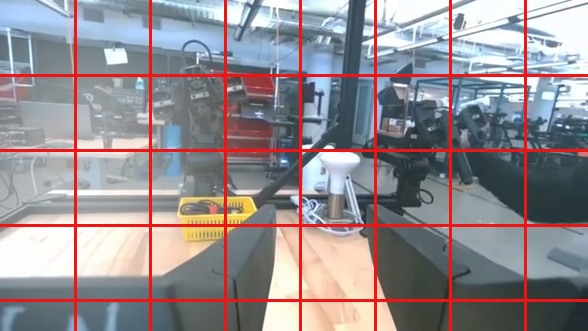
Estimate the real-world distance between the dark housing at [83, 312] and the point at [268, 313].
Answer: 0.40 m
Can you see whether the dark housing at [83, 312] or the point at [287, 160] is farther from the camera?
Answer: The point at [287, 160]
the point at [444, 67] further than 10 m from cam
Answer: No
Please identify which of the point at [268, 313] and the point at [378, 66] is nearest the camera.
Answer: The point at [268, 313]
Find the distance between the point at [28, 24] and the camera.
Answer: 4.11 m
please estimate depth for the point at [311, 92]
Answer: 4.42 m
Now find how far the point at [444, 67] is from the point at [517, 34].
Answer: 1.16 m
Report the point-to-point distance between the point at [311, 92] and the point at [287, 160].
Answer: 1.08 m
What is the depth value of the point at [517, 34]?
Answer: 4.78 m
